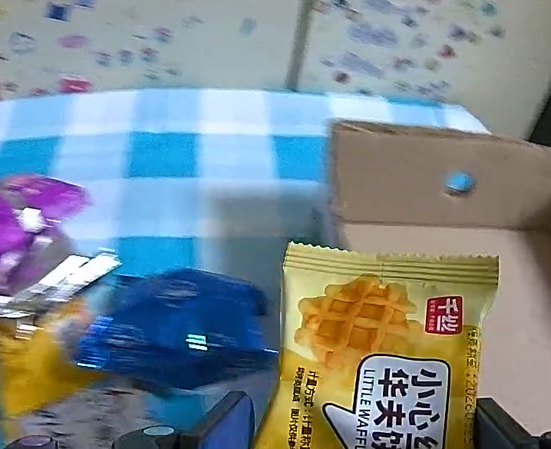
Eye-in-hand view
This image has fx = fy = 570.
**Question:** Calculate the distance from the point at (384, 67) to the point at (216, 28). Measure in m.
**Answer:** 0.151 m

**Question:** Does the point at (499, 159) or the point at (315, 51) sit farther from the camera?
**Answer:** the point at (315, 51)

**Question:** dist the point at (315, 51) to the point at (305, 141) (m)?
**Answer:** 0.084 m

**Question:** What's the as-the-crow-flies distance from the point at (499, 159) to the point at (500, 172) (m)?
**Answer:** 0.010 m

**Question:** Camera distance of the point at (518, 318) (m)?
**Answer:** 0.325 m

**Question:** Depth-wise, the point at (500, 172) or the point at (384, 67): which comes first?
**Answer:** the point at (500, 172)

**Question:** Checking: how far is the point at (216, 28) from my camera right now (m)?
**Answer:** 0.437 m

**Question:** Depth to the point at (305, 141), please. Measure in m.
**Answer:** 0.440 m

